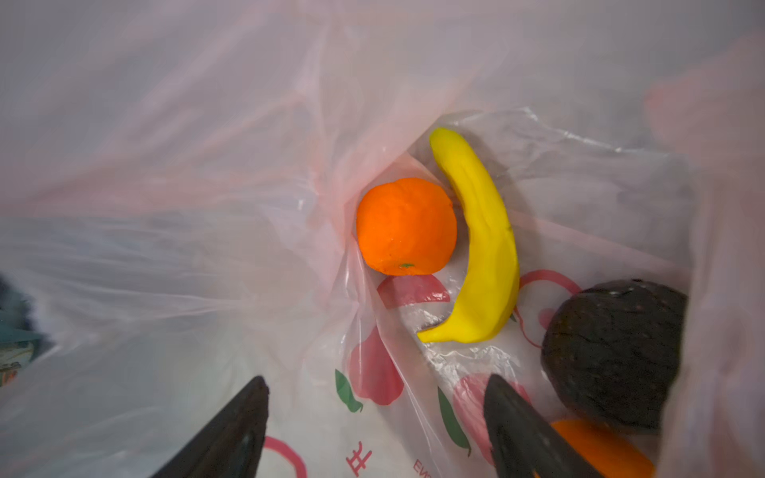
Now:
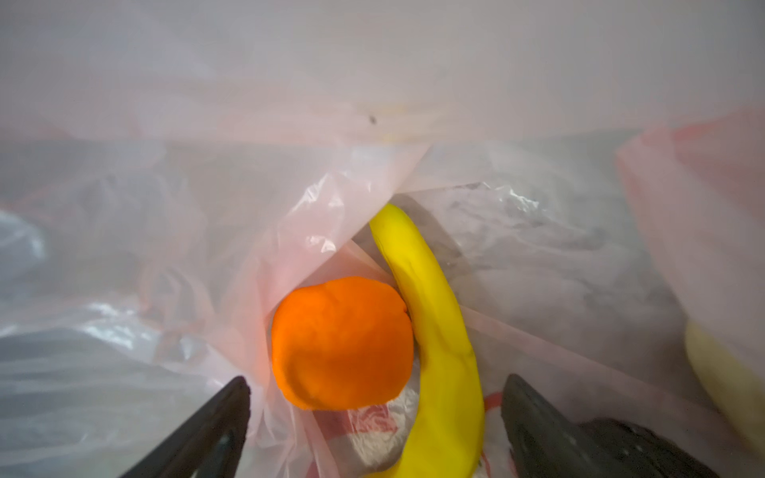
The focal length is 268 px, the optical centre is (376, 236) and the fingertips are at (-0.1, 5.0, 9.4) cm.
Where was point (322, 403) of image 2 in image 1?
[392, 253]
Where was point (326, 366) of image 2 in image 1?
[399, 226]
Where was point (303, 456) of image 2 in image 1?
[370, 316]
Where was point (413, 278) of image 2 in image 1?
[465, 179]
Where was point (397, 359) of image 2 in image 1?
[445, 223]
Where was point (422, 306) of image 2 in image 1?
[471, 198]
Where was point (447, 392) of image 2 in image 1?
[489, 256]
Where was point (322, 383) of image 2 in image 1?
[393, 236]
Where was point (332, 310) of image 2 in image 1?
[399, 193]
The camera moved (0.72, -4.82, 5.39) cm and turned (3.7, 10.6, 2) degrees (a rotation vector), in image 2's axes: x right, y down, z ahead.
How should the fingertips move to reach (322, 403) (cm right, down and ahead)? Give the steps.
In image 1: (392, 253)
Lens distortion: small
Corrected for the turn = (392, 253) rotated by (-3.7, -10.6, -2) degrees = (343, 271)
Disparity in y = 271 - 403 = -132 px
Pixels from centre = 271 - 236 = 35 px
Depth = (focal length * move down - pixels from centre * move ahead) / disparity = (268 * (-4.82) - 35 * 5.39) / (-132) = (-1291.76 - 188.65) / (-132) = -1480.41 / (-132) = 11.2 cm
Right of the camera ≈ -2.2 cm
Down from the camera ≈ 6.6 cm
From the fingertips = (right, down, depth) - fingertips = (-2.2, 6.6, 11.2) - (-0.1, 5.0, 9.4) = (-2.1, 1.6, 1.8) cm
Is that point where the fingertips would close? no
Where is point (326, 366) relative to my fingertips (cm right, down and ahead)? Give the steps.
In image 1: (399, 226)
Lens distortion: small
Corrected for the turn = (399, 226) rotated by (-3.7, -10.6, -2) degrees = (349, 243)
Disparity in y = 243 - 366 = -123 px
Pixels from centre = 243 - 236 = 7 px
Depth = (focal length * move down - pixels from centre * move ahead) / disparity = (268 * (-4.82) - 7 * 5.39) / (-123) = (-1291.76 - 37.73) / (-123) = -1329.49 / (-123) = 10.8 cm
Right of the camera ≈ -2.0 cm
Down from the camera ≈ 4.9 cm
From the fingertips = (right, down, depth) - fingertips = (-2.0, 4.9, 10.8) - (-0.1, 5.0, 9.4) = (-1.9, -0.1, 1.4) cm
Is that point where the fingertips would close? maybe
